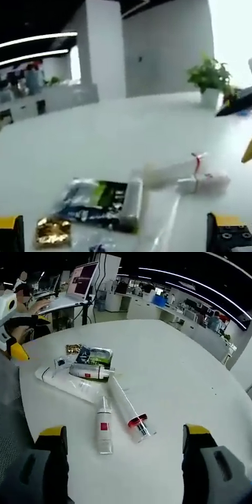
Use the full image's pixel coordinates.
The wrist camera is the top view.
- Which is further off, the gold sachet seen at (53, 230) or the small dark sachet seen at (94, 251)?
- The gold sachet
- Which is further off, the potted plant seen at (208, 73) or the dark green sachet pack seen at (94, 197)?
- The potted plant
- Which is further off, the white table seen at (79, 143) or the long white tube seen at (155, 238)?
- The white table
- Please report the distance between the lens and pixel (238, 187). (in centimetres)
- 27.3 centimetres
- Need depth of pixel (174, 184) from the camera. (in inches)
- 12.3 inches
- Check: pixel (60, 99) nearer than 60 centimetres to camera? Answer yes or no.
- No
